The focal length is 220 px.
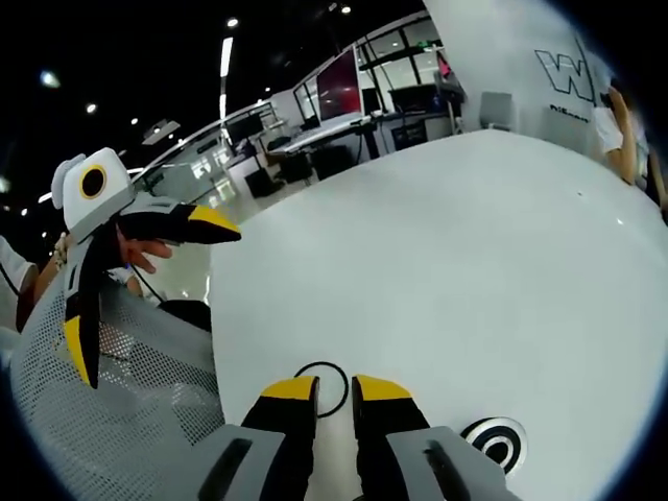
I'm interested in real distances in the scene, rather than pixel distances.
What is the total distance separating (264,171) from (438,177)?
3.550 m

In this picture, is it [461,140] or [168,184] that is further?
[168,184]

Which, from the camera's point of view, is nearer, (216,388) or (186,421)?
(186,421)

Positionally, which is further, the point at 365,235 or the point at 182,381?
the point at 365,235

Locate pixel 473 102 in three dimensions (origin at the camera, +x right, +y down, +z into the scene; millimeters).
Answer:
(1363, -1644, 1406)

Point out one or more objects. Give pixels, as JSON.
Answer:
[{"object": "wheel", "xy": [496, 439]}, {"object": "ring", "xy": [325, 389]}]

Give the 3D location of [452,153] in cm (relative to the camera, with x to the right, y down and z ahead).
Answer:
(28.8, -28.3, 43.9)

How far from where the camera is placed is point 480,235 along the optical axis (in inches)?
7.95

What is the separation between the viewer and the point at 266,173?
3.305 metres

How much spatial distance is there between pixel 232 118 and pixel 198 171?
1.562 metres

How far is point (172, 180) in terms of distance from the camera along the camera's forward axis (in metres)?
3.928

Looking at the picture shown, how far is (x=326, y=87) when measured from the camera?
1.926 feet

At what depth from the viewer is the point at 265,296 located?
231mm

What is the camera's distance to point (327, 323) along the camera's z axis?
0.594ft

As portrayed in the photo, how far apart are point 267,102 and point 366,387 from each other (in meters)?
5.929

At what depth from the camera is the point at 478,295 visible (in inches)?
5.96

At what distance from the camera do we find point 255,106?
4101 mm

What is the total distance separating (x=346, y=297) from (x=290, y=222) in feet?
0.692
